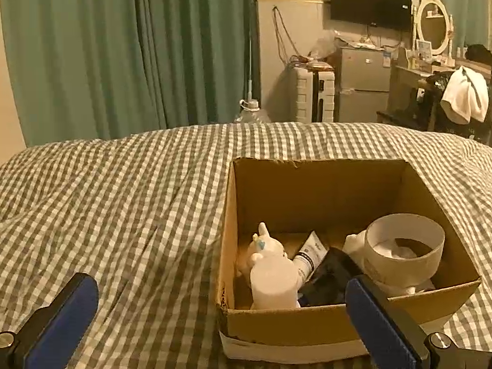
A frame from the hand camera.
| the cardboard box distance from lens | 34.2 centimeters |
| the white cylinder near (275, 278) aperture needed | 3.2 centimeters |
